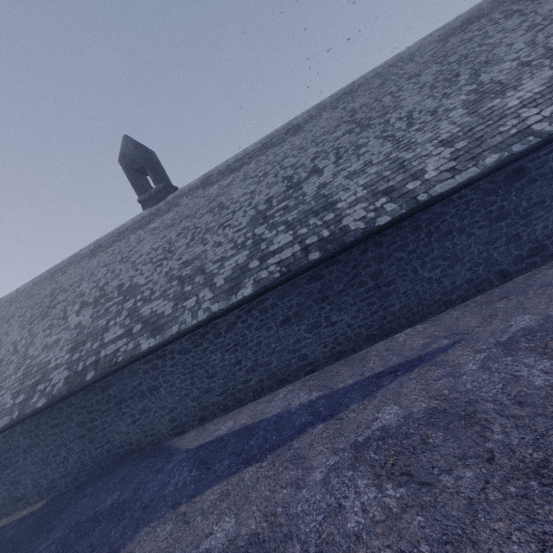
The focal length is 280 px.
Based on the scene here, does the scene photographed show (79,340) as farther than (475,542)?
Yes

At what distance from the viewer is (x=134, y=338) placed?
29.2ft

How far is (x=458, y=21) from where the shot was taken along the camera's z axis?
12.2 metres

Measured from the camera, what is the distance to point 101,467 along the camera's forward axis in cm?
910

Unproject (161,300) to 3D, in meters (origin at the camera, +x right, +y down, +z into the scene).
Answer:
(-3.97, 0.82, 9.51)

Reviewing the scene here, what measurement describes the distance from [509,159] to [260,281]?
6.98 m

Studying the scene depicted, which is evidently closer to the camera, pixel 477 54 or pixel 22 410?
pixel 22 410

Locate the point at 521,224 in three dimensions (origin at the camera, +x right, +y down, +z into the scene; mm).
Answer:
(6292, -1343, 7102)

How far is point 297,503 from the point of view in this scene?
4188 millimetres

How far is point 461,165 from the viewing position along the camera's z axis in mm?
7316

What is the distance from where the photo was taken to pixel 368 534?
10.8 feet

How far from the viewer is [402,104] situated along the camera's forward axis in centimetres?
1022

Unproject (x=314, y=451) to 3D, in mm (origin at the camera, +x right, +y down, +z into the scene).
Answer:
(686, 3191, 5043)

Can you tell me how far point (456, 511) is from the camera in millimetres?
3045

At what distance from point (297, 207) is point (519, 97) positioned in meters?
6.94

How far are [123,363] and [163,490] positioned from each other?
369 centimetres

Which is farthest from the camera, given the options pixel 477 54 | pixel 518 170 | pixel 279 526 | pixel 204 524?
pixel 477 54

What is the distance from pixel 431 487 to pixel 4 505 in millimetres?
14043

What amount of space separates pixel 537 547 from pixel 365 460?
6.86ft

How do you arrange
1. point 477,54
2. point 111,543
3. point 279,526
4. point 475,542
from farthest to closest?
point 477,54 > point 111,543 > point 279,526 > point 475,542

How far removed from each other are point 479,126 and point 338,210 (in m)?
4.55

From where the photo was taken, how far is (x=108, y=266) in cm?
1299

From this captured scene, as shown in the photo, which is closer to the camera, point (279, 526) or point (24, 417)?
point (279, 526)
